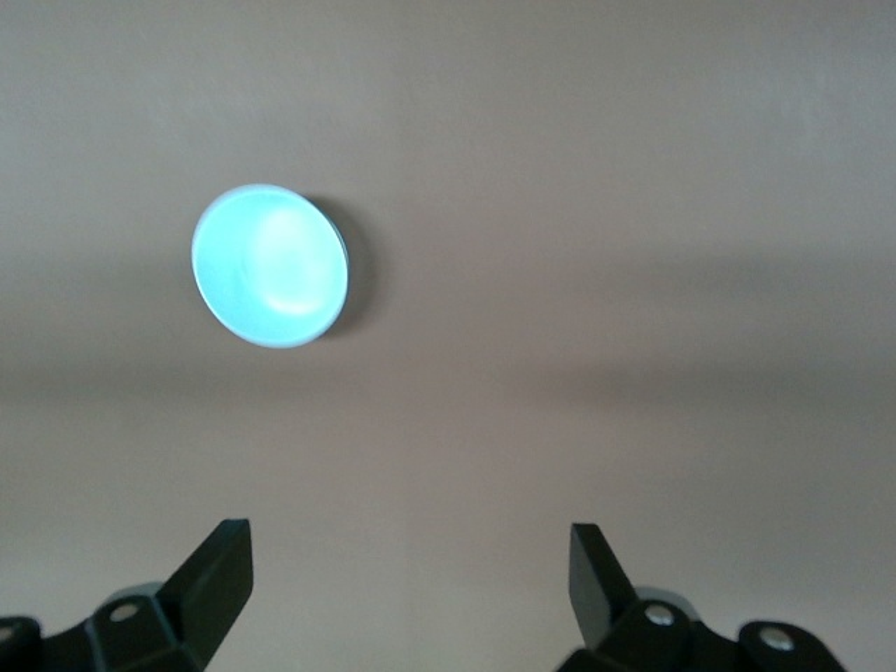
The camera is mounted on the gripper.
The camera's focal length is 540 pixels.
Up or down in image to aim the gripper at the blue bowl at <269, 268>: Up.
